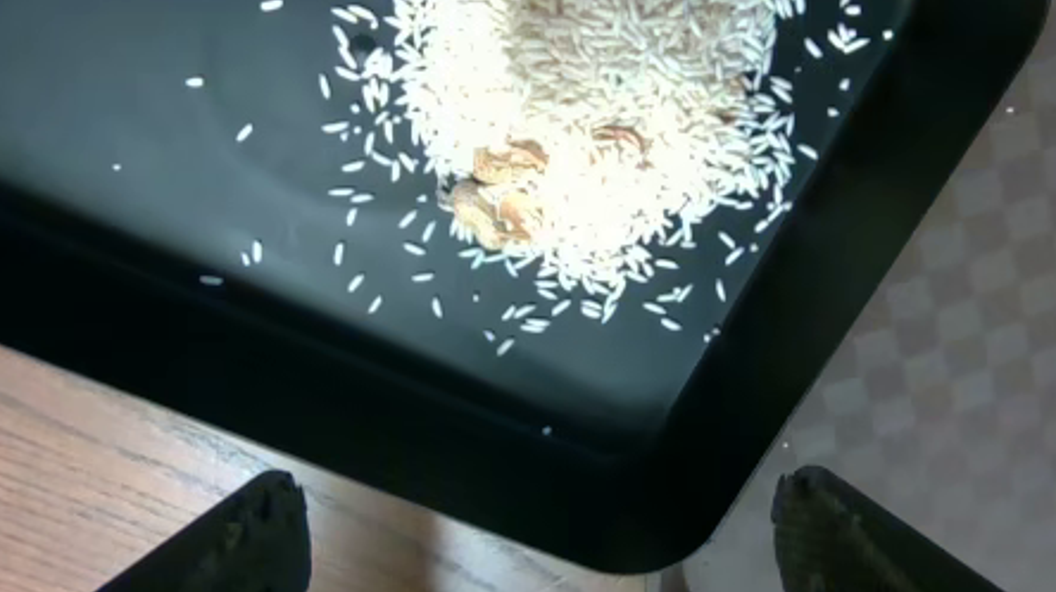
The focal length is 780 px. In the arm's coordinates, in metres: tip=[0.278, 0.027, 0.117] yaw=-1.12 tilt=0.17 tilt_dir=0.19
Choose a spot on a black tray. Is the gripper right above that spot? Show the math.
Black tray: pixel (586, 445)
Spot straight below the gripper: (513, 229)
Gap right in the image: about 0.022 m
Gap up in the image: about -0.071 m
Image right, in the arm's axes = (cos(yaw), sin(yaw)) = (cos(-1.12), sin(-1.12)) = (0.436, -0.900)
Image up, in the arm's axes = (-sin(yaw), cos(yaw)) = (0.900, 0.436)
Move = gap right * image right + gap up * image up = 0.022 * (0.436, -0.900) + (-0.071) * (0.900, 0.436) = (-0.054, -0.051) m
New position = tip + move = (0.278, 0.027) + (-0.054, -0.051) = (0.224, -0.024) m
Length of the move = sqrt((-0.054)^2 + (-0.051)^2) = 0.074 m
Lined up (within 0.02 m)? 0.074 >= 0.02, so no
